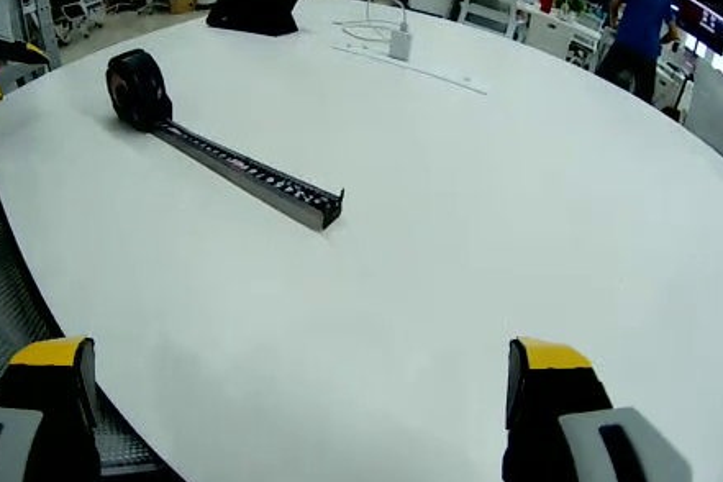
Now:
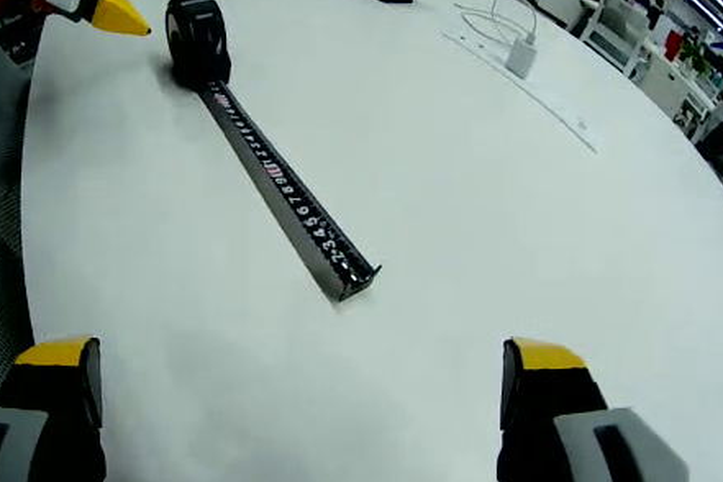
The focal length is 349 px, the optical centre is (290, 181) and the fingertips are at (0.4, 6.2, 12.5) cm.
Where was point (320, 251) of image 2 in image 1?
[294, 200]
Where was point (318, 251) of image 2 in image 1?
[292, 201]
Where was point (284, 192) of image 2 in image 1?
[251, 173]
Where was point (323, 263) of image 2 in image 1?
[298, 208]
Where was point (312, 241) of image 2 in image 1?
[286, 196]
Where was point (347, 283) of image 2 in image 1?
[325, 213]
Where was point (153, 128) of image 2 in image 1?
[120, 168]
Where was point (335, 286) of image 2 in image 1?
[313, 220]
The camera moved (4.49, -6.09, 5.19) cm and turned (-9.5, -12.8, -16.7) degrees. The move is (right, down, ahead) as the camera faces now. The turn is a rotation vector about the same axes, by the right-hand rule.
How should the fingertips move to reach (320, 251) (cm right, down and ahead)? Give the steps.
Same point in image 1: (294, 200)
Lens distortion: small
With the camera's turn undone = (294, 200) rotated by (9.5, 12.8, 16.7) degrees = (375, 154)
Disparity in y = 154 − 251 = -97 px
Pixels from centre = 154 − 181 = -27 px
Depth = (focal length × move down − pixels from centre × move ahead) ÷ disparity = (349 × (-6.09) − (-27) × 5.19) ÷ (-97) = (-2125.41 − (-140.13)) ÷ (-97) = -1985.28 ÷ (-97) = 20.5 cm
Right of the camera = (x − centre x) × depth ÷ focal length = (320 − 290) × 20.5 ÷ 349 = 1.8 cm
Down from the camera = (y − centre y) × depth ÷ focal length = (251 − 181) × 20.5 ÷ 349 = 4.1 cm
From the fingertips = (right, down, depth) − fingertips = (1.8, 4.1, 20.5) − (0.4, 6.2, 12.5) = (1.4, -2.1, 8.0) cm
Between the fingers? no
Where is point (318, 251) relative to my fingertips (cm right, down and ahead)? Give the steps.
Same point in image 1: (292, 201)
Lens distortion: small
With the camera's turn undone = (292, 201) rotated by (9.5, 12.8, 16.7) degrees = (373, 155)
Disparity in y = 155 − 251 = -96 px
Pixels from centre = 155 − 181 = -26 px
Depth = (focal length × move down − pixels from centre × move ahead) ÷ disparity = (349 × (-6.09) − (-26) × 5.19) ÷ (-96) = (-2125.41 − (-134.94)) ÷ (-96) = -1990.47 ÷ (-96) = 20.7 cm
Right of the camera = (x − centre x) × depth ÷ focal length = (318 − 290) × 20.7 ÷ 349 = 1.7 cm
Down from the camera = (y − centre y) × depth ÷ focal length = (251 − 181) × 20.7 ÷ 349 = 4.2 cm
From the fingertips = (right, down, depth) − fingertips = (1.7, 4.2, 20.7) − (0.4, 6.2, 12.5) = (1.3, -2.0, 8.2) cm
Between the fingers? no
